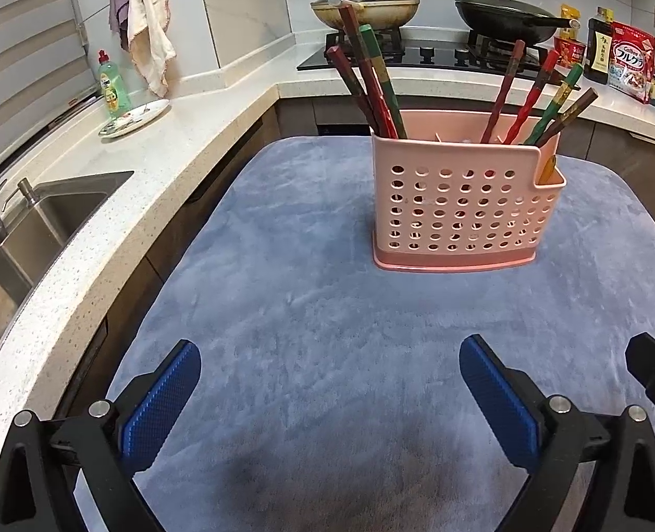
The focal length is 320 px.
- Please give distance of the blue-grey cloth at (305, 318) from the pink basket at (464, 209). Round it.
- Around 7 inches.
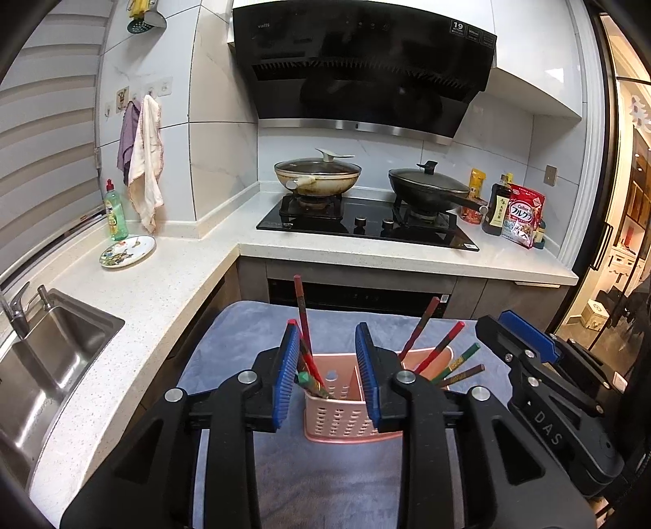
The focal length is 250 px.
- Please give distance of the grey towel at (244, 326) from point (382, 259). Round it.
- Around 16 inches.
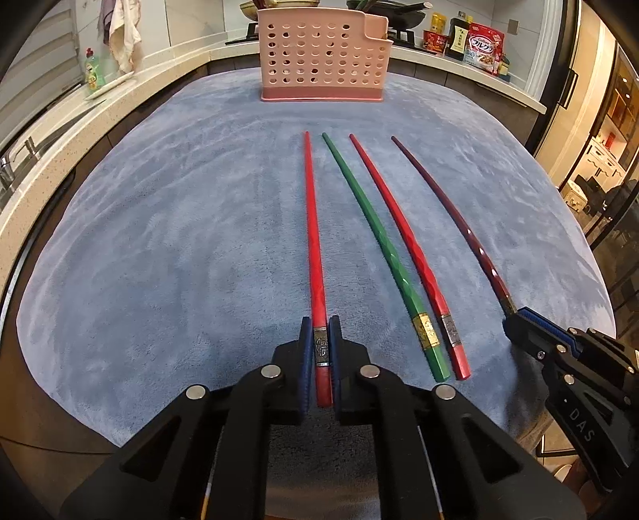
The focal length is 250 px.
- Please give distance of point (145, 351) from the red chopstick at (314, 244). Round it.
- Around 5 inches.
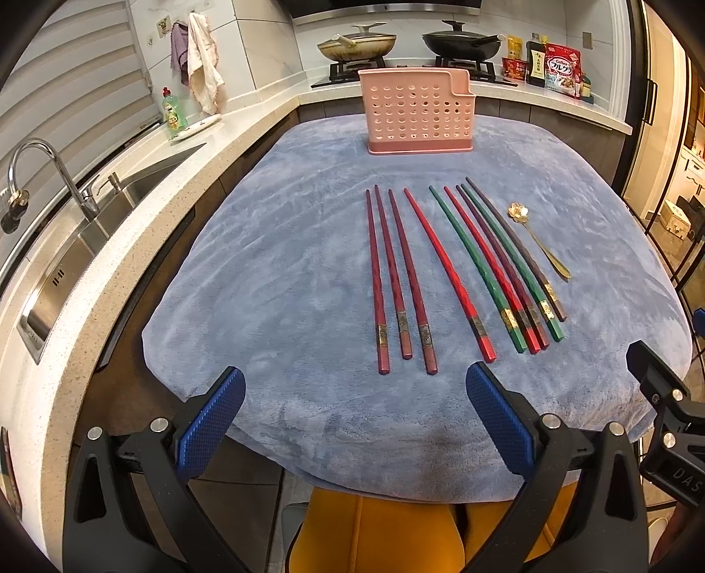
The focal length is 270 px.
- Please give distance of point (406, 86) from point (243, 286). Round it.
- Around 14 inches.
